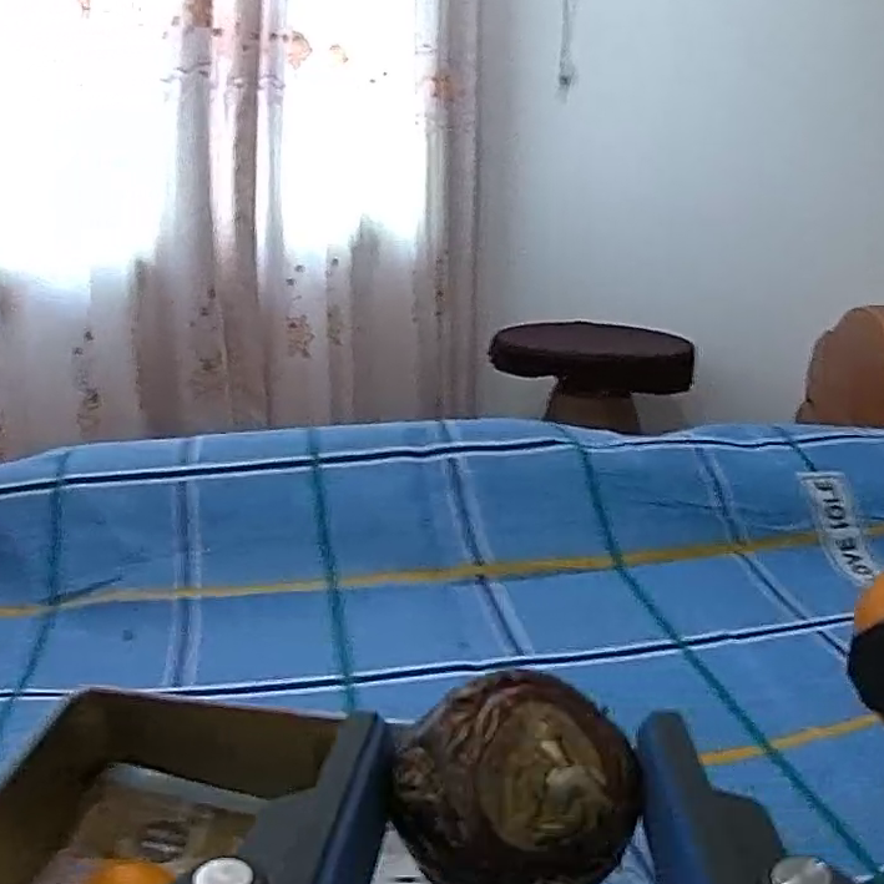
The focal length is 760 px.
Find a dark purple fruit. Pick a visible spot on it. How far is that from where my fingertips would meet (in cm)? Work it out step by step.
Where the fingertips would meet: pixel (511, 739), depth ≈ 13.1 cm
Dark purple fruit: pixel (518, 793), depth ≈ 10.2 cm
Forward = object depth - fingertip depth = 10.2 - 13.1 = -2.9 cm
Right of the fingertips ≈ 0.1 cm
Down from the fingertips ≈ 0.0 cm
Total distance = √(forward² + right² + down²) = √((-2.9)² + 0.1² + 0.0²) = 2.9 cm
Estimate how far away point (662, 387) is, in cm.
211.9
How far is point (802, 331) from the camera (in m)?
2.353
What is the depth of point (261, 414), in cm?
156.2
